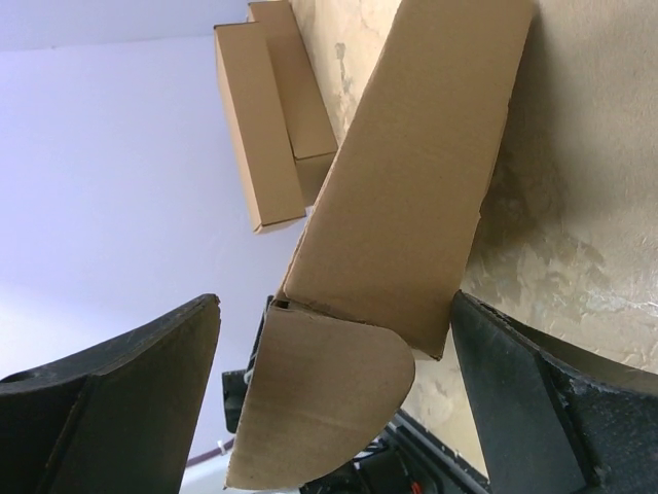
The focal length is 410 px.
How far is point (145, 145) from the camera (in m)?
0.761
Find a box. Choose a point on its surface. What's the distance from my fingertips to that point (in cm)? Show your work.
Where the fingertips would meet: at (333, 302), depth ≈ 14.9 cm
Box: at (364, 297), depth ≈ 14.0 cm
Forward = object depth - fingertip depth = 14.0 - 14.9 = -0.9 cm
Right of the fingertips ≈ 1.1 cm
Down from the fingertips ≈ -0.2 cm
Total distance = sqrt(forward^2 + right^2 + down^2) = sqrt((-0.9)^2 + 1.1^2 + (-0.2)^2) = 1.4 cm
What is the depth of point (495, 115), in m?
0.167
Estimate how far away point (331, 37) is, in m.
0.471
